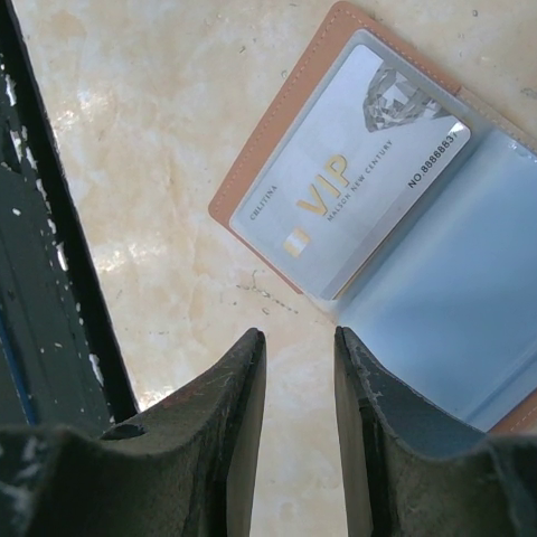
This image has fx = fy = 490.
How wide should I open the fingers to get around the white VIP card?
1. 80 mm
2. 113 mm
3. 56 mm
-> 3
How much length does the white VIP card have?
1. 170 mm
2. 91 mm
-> 2
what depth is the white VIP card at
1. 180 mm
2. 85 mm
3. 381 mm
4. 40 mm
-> 1
